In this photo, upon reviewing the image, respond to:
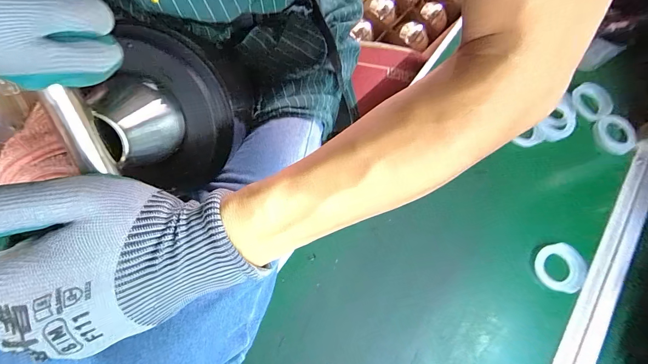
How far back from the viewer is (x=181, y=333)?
0.685 ft

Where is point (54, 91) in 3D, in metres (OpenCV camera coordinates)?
(-0.136, -0.045, 0.153)

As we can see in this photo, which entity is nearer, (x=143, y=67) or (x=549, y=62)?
(x=549, y=62)

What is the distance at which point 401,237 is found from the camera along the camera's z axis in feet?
1.32

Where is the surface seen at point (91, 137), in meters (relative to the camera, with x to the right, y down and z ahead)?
(-0.127, -0.024, 0.167)

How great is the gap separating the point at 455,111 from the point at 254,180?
0.18 m

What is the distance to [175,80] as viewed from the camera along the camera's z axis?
0.21 m

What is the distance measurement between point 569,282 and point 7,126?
0.85m

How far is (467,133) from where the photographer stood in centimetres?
15.5

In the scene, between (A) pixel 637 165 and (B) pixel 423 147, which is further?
(A) pixel 637 165

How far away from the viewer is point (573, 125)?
44.2 centimetres

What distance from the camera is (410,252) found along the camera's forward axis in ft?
1.30

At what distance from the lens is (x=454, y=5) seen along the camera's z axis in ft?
2.78

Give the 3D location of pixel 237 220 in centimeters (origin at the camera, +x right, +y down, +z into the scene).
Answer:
(-4.8, 2.1, 16.7)

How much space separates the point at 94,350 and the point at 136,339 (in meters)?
0.04

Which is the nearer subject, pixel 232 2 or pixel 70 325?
pixel 70 325

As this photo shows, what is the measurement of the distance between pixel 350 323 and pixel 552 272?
0.889 ft

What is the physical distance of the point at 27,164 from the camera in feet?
0.82

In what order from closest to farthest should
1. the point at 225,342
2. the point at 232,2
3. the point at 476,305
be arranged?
the point at 225,342
the point at 232,2
the point at 476,305

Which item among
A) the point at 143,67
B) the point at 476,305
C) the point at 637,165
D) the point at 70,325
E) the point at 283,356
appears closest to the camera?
the point at 70,325

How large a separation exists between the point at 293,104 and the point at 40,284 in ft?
0.80

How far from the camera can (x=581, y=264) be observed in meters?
0.39

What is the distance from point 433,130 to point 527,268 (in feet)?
1.12
